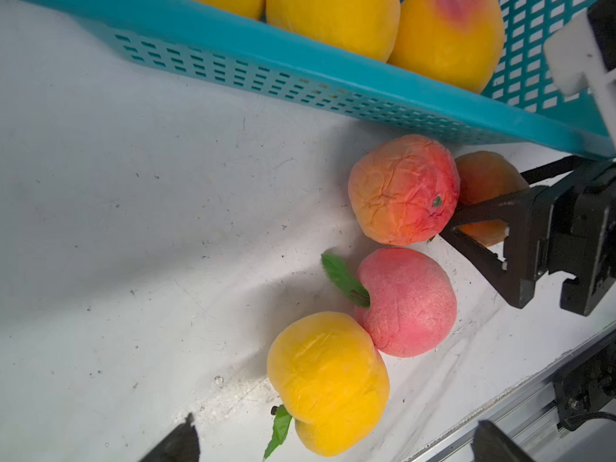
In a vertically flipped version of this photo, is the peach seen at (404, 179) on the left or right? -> Right.
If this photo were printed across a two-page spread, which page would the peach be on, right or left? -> Right.
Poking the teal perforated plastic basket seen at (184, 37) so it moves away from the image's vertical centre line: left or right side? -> Right.
